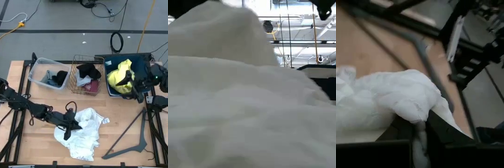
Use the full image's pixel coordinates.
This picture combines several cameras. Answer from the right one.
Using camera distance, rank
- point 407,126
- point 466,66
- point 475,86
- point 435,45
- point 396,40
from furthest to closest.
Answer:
point 475,86, point 466,66, point 435,45, point 396,40, point 407,126

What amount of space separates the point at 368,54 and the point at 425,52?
0.188 meters

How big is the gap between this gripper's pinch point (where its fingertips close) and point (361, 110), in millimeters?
41

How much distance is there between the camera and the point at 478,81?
94.29 inches

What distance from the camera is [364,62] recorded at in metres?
0.324

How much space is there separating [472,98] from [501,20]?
348.5 centimetres

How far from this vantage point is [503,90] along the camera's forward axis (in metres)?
2.578

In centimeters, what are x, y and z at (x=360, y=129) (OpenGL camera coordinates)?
(-4.5, -3.5, -11.0)

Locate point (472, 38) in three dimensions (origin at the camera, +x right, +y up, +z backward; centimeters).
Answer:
(119.0, 105.6, -363.4)

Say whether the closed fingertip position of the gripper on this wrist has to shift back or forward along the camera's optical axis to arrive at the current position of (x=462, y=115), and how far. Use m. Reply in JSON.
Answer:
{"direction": "forward", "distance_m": 0.250}

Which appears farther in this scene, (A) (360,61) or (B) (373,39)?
(B) (373,39)

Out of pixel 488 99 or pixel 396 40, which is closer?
pixel 396 40

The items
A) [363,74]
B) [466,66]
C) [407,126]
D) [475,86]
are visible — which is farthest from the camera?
[475,86]

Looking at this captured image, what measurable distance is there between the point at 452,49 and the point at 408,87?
45.3cm

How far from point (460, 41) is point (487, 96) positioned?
180.4 cm

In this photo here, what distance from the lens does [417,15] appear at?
639mm

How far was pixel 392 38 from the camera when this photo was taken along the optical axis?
17.50 inches

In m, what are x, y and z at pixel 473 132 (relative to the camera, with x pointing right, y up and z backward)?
(0.114, -0.104, -0.339)

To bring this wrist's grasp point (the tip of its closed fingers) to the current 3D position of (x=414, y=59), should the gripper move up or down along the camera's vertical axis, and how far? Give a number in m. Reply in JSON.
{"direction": "up", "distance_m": 0.090}

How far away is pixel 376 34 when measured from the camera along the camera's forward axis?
1.366ft

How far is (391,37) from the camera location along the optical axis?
1.464ft

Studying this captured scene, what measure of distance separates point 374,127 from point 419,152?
42mm

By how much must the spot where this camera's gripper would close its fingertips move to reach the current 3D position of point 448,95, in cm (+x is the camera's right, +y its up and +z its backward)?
(6.8, -0.6, -25.7)

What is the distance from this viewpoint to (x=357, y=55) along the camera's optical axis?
1.079 feet

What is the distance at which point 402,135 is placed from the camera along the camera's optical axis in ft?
0.212

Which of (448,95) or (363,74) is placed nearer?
(363,74)

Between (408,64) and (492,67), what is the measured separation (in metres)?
2.964
